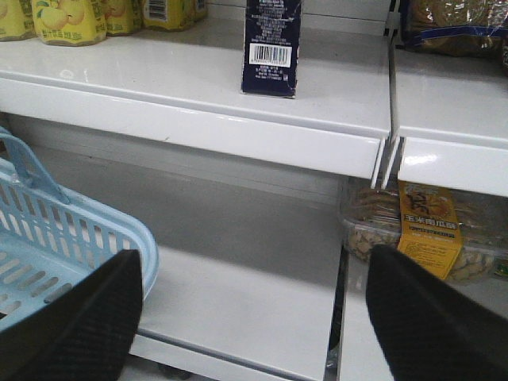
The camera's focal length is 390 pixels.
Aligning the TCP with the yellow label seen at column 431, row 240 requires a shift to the right.
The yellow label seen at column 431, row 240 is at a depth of 19.8 inches.
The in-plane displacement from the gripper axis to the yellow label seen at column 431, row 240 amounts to 9.1 inches right and 7.2 inches down.
